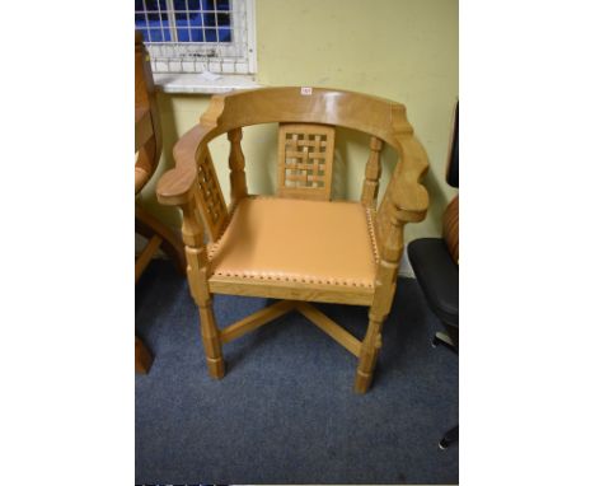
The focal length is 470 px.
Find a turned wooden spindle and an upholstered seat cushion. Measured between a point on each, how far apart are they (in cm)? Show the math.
Turned wooden spindle: at (201, 286), depth ≈ 119.7 cm
Upholstered seat cushion: at (298, 242), depth ≈ 127.3 cm
Difference in the image plane ≈ 27.4 cm
Depth difference = 127.3 - 119.7 = 7.6 cm
Total distance = sqrt(difference in the image plane^2 + depth difference^2) = sqrt(27.4^2 + 7.6^2) = 28.4 cm
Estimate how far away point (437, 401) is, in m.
1.423
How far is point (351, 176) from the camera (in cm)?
166.0
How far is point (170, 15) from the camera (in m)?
1.460
